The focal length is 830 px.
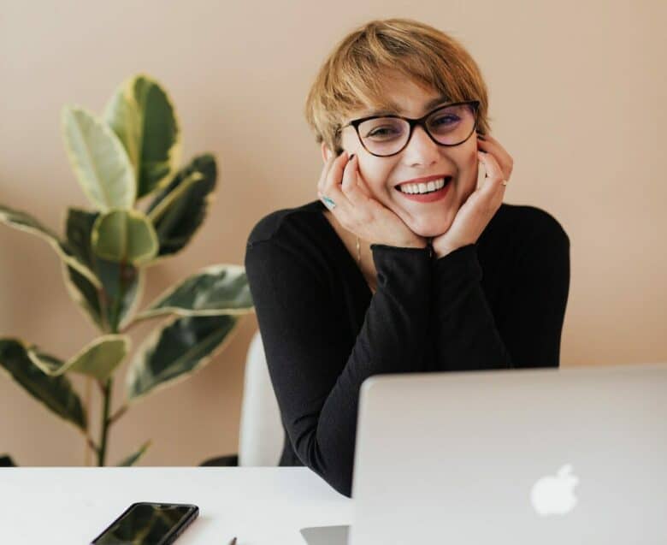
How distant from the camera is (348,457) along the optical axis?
1.10 metres

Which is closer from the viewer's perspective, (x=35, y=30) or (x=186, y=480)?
(x=186, y=480)

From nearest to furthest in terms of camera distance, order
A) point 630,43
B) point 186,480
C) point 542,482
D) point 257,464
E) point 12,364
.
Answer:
1. point 542,482
2. point 186,480
3. point 257,464
4. point 12,364
5. point 630,43

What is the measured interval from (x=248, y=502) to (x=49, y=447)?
1.45 m

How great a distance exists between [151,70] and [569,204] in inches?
48.5

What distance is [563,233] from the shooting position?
59.1 inches

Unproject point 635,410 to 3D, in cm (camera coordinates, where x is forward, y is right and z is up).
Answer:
(76, 28, -13)

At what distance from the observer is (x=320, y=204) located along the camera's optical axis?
1.50 m

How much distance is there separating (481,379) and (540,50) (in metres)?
1.84

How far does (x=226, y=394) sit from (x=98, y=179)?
2.45 ft

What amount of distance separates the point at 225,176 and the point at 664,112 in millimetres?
1273

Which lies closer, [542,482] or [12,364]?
[542,482]

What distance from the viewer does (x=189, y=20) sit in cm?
223

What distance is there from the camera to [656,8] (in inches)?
93.2

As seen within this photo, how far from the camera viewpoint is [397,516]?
0.74 m

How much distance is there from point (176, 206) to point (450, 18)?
0.92 m

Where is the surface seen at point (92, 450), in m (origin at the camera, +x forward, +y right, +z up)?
(2.28, -0.66, -0.49)

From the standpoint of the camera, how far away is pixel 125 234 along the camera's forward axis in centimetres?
194

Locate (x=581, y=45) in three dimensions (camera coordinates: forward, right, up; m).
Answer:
(2.37, 0.70, 0.64)

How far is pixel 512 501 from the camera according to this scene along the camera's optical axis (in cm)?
75

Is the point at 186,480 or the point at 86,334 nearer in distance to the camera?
the point at 186,480

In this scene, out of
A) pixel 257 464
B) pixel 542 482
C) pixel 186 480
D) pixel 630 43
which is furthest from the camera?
pixel 630 43

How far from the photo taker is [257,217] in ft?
7.63
